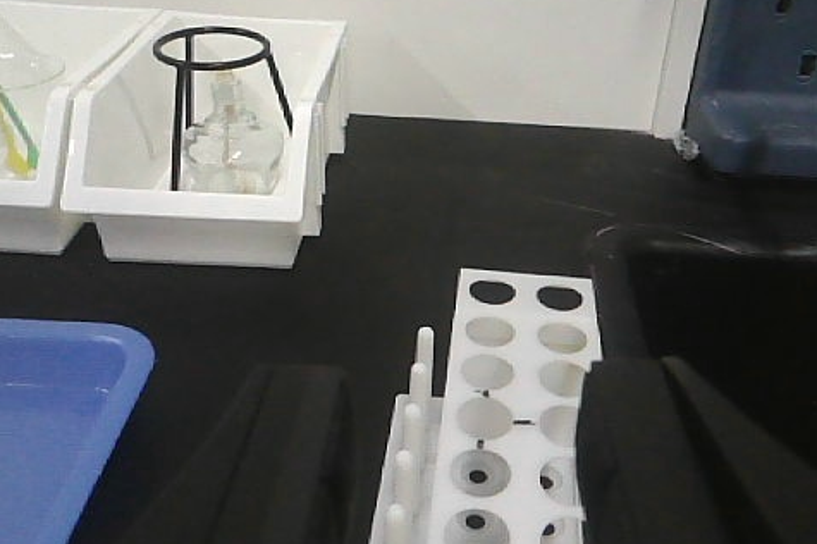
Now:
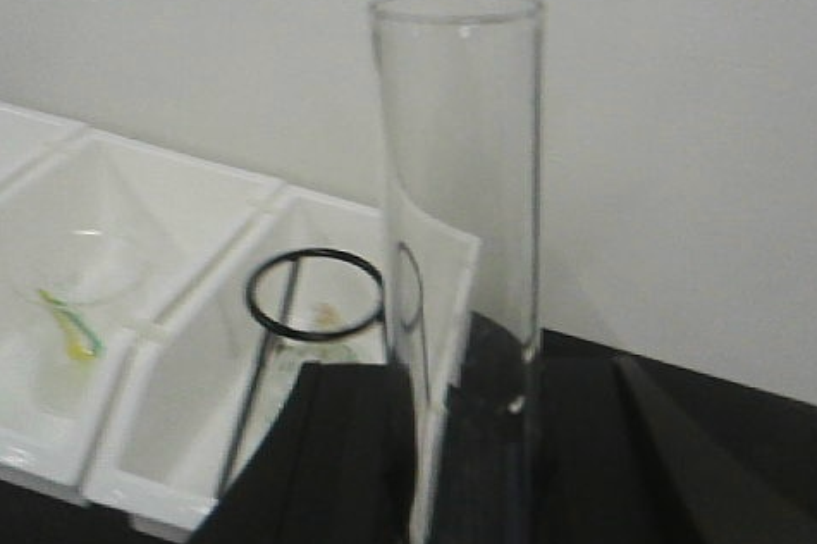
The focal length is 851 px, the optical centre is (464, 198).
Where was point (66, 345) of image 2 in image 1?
[2, 161]
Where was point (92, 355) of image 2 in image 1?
[27, 161]
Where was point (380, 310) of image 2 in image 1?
[267, 61]
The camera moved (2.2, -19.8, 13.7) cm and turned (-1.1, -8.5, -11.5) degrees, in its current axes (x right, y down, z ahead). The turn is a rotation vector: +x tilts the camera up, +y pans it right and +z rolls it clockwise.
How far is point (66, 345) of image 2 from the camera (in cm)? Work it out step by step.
Match in image 1: (2, 161)
Lens distortion: small
Without the rotation = (2, 161) rotated by (1.1, 8.5, 11.5) degrees = (170, 74)
Disparity in y = 74 − 345 = -271 px
Pixels from centre = 74 − 198 = -124 px
Depth = (focal length × move down − pixels from centre × move ahead) ÷ disparity = (851 × (-19.8) − (-124) × 13.7) ÷ (-271) = (-16849.8 − (-1698.8)) ÷ (-271) = -15151 ÷ (-271) = 55.9 cm
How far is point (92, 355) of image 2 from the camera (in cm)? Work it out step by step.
Match in image 1: (27, 161)
Lens distortion: small
Without the rotation = (27, 161) rotated by (1.1, 8.5, 11.5) degrees = (191, 78)
Disparity in y = 78 − 355 = -277 px
Pixels from centre = 78 − 198 = -120 px
Depth = (focal length × move down − pixels from centre × move ahead) ÷ disparity = (851 × (-19.8) − (-120) × 13.7) ÷ (-277) = (-16849.8 − (-1644)) ÷ (-277) = -15205.8 ÷ (-277) = 54.9 cm
